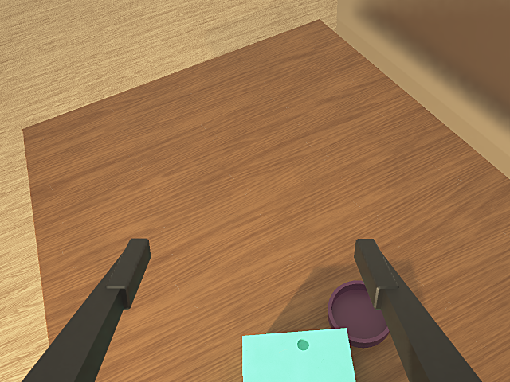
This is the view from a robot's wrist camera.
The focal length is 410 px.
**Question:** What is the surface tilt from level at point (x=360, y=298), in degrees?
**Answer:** Approximately 0°.

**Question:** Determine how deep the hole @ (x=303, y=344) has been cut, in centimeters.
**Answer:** Approximately 0.9 cm.

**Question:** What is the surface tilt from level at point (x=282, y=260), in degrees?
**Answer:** Approximately 0°.

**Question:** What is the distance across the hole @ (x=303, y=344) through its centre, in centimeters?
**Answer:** Approximately 1.3 cm.

